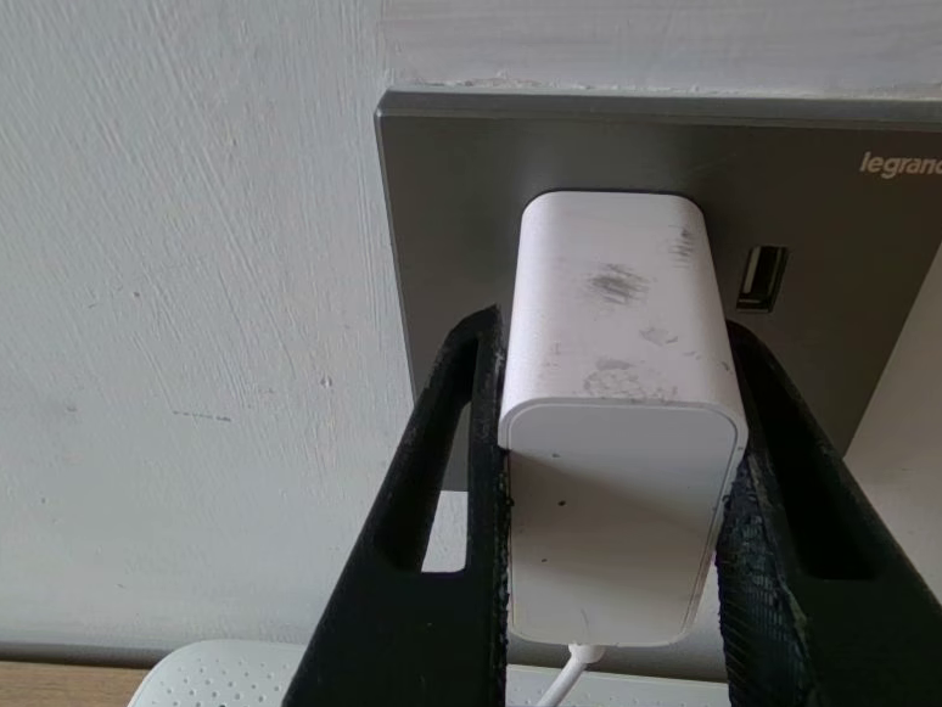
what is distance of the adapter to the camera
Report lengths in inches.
3.6 inches

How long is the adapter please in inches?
2.7 inches

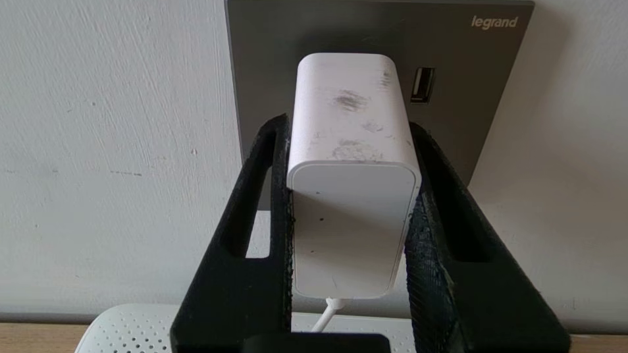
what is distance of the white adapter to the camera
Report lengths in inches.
3.9 inches

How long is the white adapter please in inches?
2.8 inches

